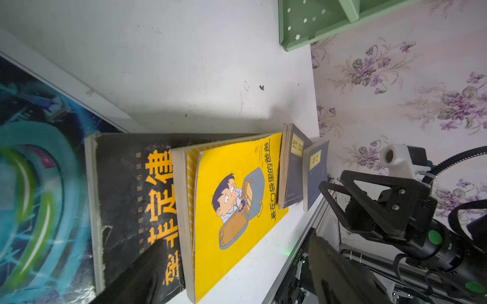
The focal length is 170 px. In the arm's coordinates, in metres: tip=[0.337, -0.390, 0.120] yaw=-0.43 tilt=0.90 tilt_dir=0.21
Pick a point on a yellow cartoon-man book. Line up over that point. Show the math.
Yellow cartoon-man book: pixel (237, 212)
Going straight down, the gripper lands at: (169, 211)
Offset right in the image: about 0.074 m
Offset up in the image: about -0.015 m
Image right, in the arm's axes = (cos(yaw), sin(yaw)) = (cos(-0.43), sin(-0.43)) = (0.909, -0.417)
Image up, in the arm's axes = (-sin(yaw), cos(yaw)) = (0.417, 0.909)
Move = offset right * image right + offset up * image up = 0.074 * (0.909, -0.417) + (-0.015) * (0.417, 0.909) = (0.061, -0.044) m
Target = tip + move = (0.337, -0.390) + (0.061, -0.044) = (0.398, -0.434) m
Length of the move = sqrt(0.061^2 + (-0.044)^2) = 0.075 m
Already lined up (within 0.02 m)? 0.075 >= 0.02, so no
